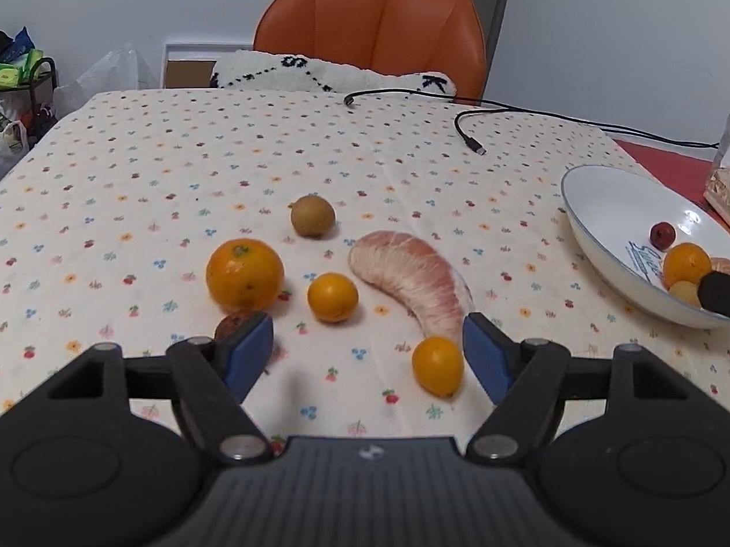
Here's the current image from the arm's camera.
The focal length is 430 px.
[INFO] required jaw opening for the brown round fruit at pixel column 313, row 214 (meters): 0.028
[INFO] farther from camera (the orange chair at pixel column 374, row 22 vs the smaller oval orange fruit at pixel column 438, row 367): orange chair
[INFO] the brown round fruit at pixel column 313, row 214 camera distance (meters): 0.266
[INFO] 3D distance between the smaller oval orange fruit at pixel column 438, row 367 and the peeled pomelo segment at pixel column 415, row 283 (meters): 0.058
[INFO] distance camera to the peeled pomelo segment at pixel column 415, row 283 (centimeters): 23.1
